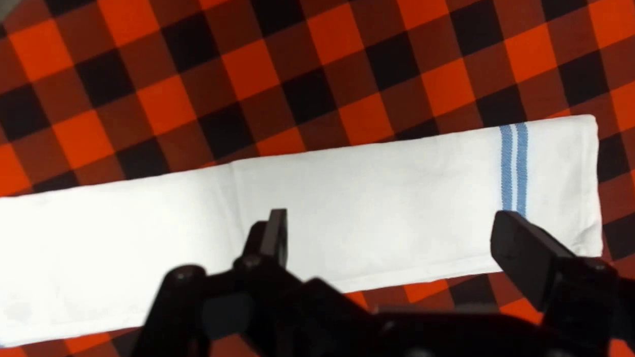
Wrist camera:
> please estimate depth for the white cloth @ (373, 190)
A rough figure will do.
About 35 centimetres from the camera.
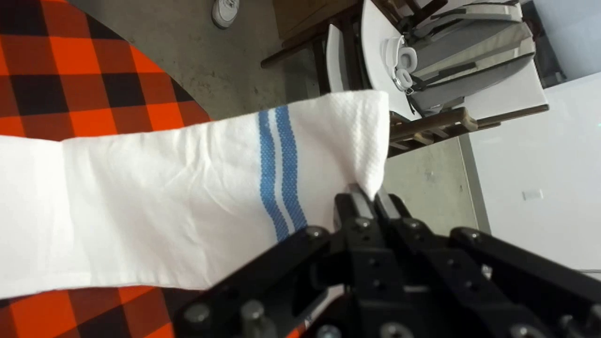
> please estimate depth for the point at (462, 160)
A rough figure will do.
About 305 centimetres from the camera.
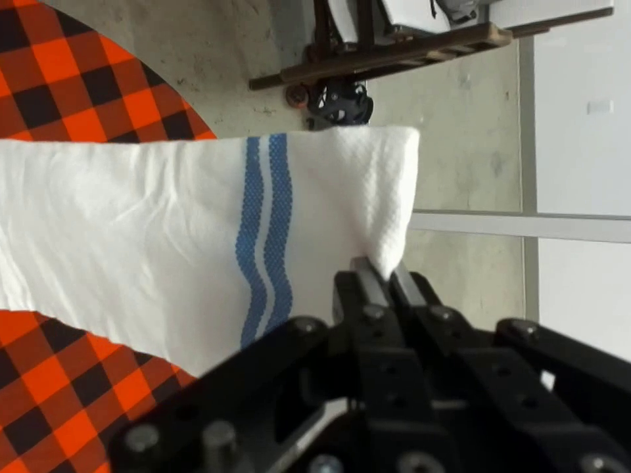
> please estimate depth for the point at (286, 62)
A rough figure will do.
About 183 centimetres from the camera.
